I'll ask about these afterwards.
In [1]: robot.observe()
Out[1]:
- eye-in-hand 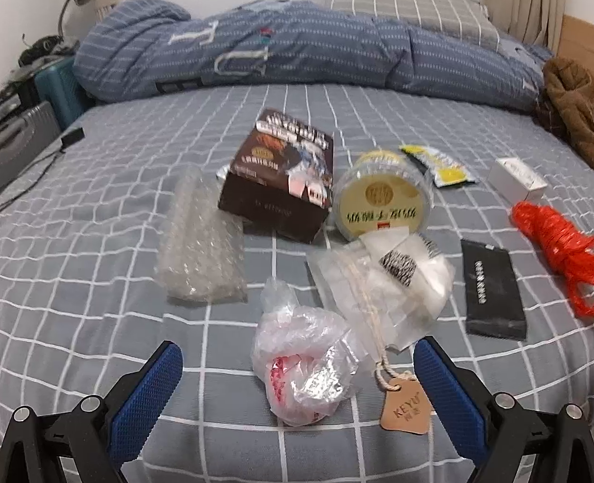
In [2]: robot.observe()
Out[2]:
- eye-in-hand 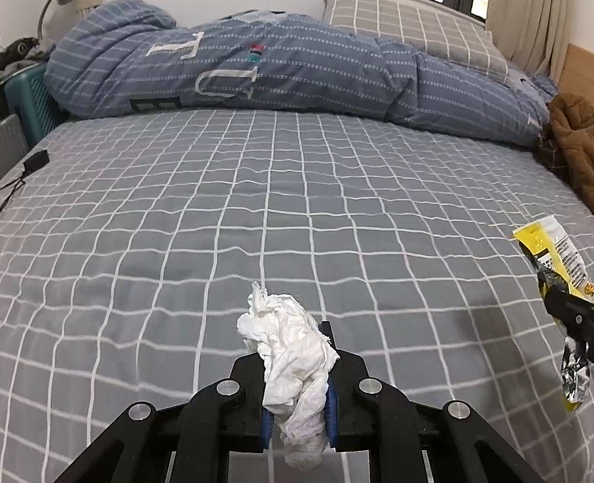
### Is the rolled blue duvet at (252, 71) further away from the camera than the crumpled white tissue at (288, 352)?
yes

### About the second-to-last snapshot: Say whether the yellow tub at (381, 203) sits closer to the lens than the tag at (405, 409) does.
no

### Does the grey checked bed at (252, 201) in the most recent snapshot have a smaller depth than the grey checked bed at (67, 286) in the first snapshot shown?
no

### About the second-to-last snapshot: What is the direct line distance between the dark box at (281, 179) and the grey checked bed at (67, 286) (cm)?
24.1 centimeters

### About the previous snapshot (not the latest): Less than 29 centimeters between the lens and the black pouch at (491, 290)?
yes

